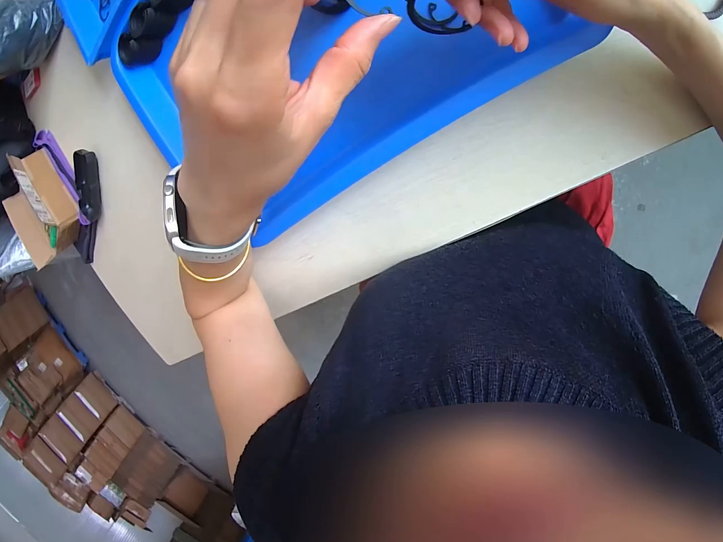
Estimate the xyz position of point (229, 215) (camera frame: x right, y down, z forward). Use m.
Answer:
(-0.066, -0.028, 0.161)

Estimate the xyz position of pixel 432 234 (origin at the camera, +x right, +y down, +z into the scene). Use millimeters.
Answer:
(60, -31, 286)

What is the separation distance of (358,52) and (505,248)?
0.17 m

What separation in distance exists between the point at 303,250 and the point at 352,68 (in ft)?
0.74

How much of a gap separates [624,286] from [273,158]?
0.22 metres

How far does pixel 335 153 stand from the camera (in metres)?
0.23

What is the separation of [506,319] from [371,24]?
18.1 cm

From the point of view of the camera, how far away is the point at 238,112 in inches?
3.69

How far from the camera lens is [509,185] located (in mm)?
240

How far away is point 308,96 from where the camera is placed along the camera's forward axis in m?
0.13

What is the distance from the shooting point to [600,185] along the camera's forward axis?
1.122ft

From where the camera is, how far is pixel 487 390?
16.6 centimetres

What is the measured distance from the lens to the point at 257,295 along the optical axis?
336mm

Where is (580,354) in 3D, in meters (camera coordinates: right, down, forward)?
(0.123, 0.047, 0.159)

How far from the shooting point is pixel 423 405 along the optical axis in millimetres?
182

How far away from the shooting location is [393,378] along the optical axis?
0.689 feet
